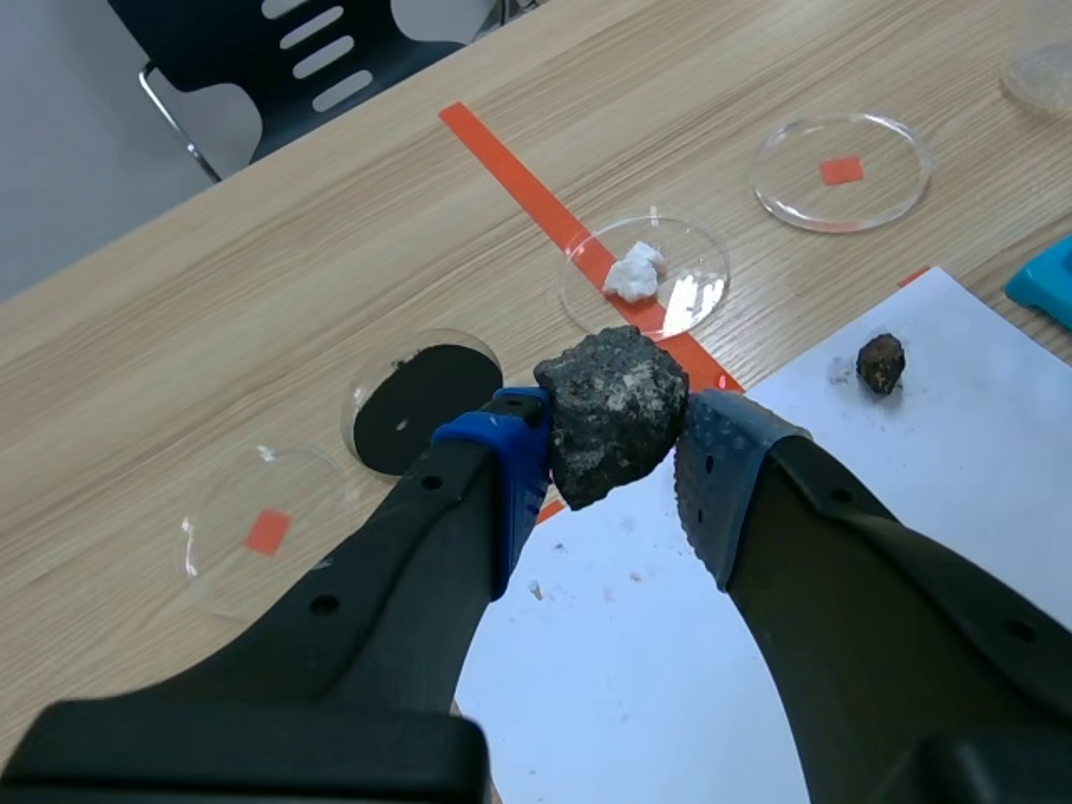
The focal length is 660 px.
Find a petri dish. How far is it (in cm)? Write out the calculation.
Position in the image: (834, 175)
Opposite edges: (754, 172), (930, 172)
Size in pixels = 930 − 754 = 176 px
Real size ≈ 9.2 cm
Depth = focal length × real size ÷ size in pixels = 660 × 9.2 ÷ 176 = 34.5 cm
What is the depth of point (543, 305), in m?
0.363
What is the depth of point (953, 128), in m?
0.368
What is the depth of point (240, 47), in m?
0.889
